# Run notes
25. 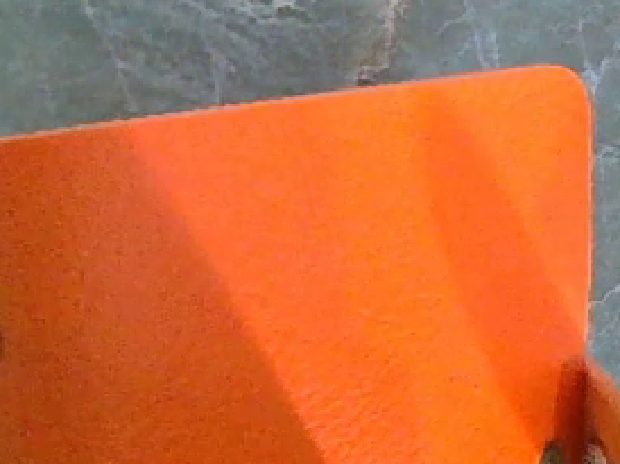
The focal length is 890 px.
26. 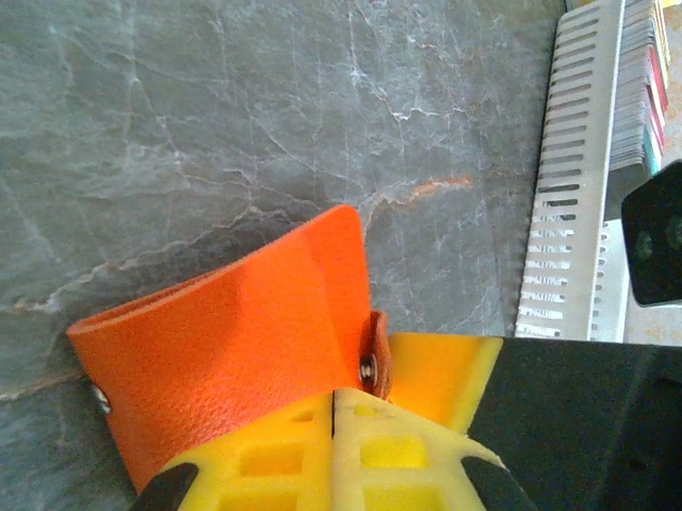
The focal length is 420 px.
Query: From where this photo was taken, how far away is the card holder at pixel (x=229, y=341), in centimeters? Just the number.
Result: 8.4
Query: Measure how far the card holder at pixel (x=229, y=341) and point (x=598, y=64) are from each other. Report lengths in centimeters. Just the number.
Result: 28.4
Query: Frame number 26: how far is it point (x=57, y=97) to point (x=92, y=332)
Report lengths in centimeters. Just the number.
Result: 4.3
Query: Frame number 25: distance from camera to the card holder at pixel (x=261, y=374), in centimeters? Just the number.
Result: 8.0
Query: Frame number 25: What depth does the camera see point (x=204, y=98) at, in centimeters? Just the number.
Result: 9.7
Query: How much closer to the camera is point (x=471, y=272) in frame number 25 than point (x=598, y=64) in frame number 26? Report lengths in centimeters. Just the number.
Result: 15.9
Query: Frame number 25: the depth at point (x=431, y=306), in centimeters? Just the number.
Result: 9.2
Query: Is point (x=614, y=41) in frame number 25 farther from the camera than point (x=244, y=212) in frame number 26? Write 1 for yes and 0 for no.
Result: 1
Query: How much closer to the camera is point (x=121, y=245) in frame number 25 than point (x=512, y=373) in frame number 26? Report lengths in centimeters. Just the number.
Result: 2.9
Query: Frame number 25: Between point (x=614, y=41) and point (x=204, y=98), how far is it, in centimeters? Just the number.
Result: 9.0
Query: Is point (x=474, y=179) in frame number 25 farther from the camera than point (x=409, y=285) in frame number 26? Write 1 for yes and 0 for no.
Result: 0
